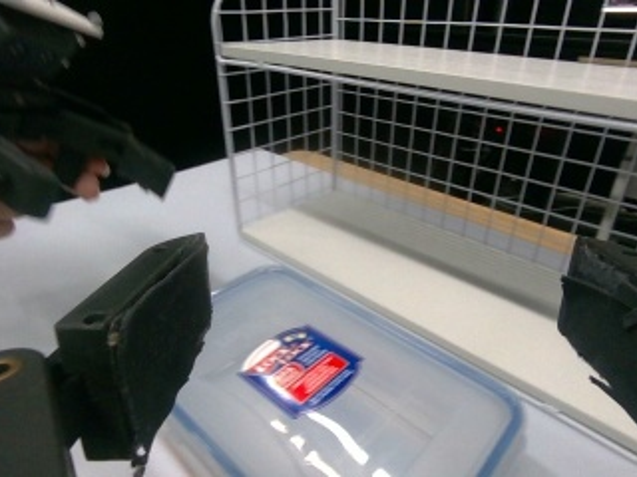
Query: What distance separates pixel (612,336) from the camera, in m? Round it. Digits only.
Result: 0.08
Query: Give a pixel on a label, and its distance along the optical axis in m.
Result: (301,370), 0.22m
